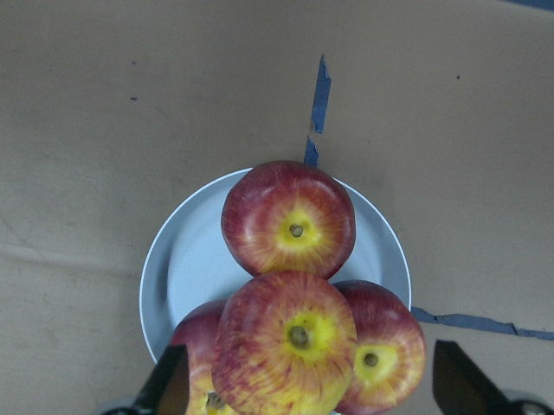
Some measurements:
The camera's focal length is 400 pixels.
> how much to nudge the hand left or right for the plate at pixel (191, 270)
[m] Answer in JSON. Positive means left.
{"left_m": 0.074}
> how far forward must the claw go to be level with the plate at pixel (191, 270)
[m] Answer in JSON.
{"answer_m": 0.122}
